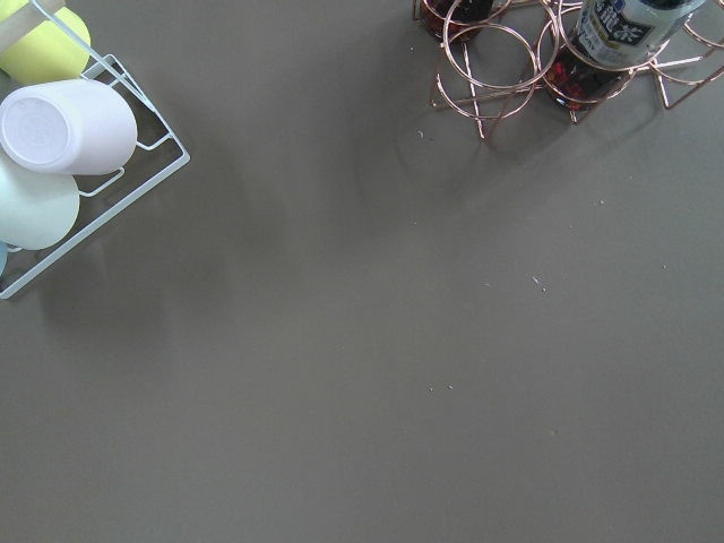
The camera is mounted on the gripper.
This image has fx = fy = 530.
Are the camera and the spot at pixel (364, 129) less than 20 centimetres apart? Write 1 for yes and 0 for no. 0
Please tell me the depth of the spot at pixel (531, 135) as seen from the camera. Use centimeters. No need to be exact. Approximately 50 centimetres.
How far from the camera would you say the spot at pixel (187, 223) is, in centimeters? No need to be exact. Approximately 51 centimetres.
